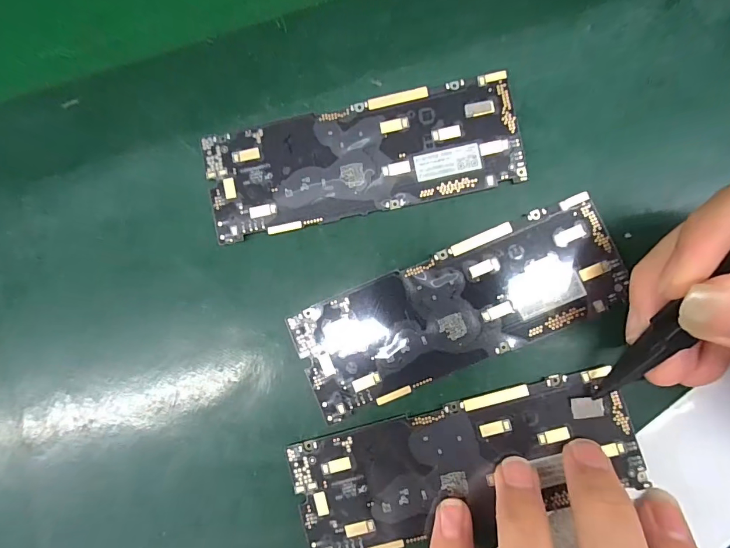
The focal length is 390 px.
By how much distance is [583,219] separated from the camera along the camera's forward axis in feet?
0.489

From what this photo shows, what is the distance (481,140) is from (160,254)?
0.141 m

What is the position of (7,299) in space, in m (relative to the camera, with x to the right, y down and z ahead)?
(-0.155, 0.011, 0.171)

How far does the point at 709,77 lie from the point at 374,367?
17.1cm

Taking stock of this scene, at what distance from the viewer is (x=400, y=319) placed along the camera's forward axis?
153 mm

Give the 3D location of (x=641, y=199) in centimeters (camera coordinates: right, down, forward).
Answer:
(10.6, -2.8, 15.1)

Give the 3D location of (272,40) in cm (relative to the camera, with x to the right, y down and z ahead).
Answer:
(-3.9, -9.8, 16.4)

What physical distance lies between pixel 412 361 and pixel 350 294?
35mm

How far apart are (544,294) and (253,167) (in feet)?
0.410

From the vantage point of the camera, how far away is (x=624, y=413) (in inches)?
5.59

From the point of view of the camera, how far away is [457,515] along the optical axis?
0.137 metres

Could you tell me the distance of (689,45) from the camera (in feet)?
0.503

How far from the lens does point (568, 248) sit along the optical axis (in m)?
0.149

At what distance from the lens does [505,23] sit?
0.513ft

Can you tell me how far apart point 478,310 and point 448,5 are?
12.4 cm

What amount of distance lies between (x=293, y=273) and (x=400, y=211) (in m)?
0.050

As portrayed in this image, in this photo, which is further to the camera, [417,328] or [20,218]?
[20,218]

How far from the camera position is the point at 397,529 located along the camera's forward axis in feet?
0.480

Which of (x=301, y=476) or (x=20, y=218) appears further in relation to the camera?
(x=20, y=218)

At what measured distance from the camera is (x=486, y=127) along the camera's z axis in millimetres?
154

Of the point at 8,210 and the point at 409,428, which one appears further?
the point at 8,210
